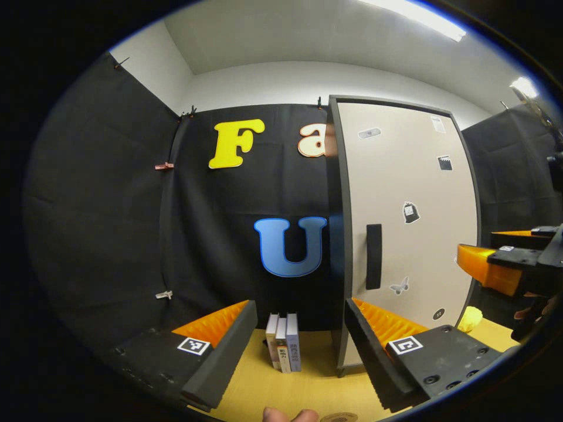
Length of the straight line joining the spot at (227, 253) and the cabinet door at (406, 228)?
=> 0.731 m.
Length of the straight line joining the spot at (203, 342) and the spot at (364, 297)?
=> 0.357 m.
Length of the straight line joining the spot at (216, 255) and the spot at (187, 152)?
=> 0.629 m.
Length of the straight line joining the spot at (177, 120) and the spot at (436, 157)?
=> 1.269 m.
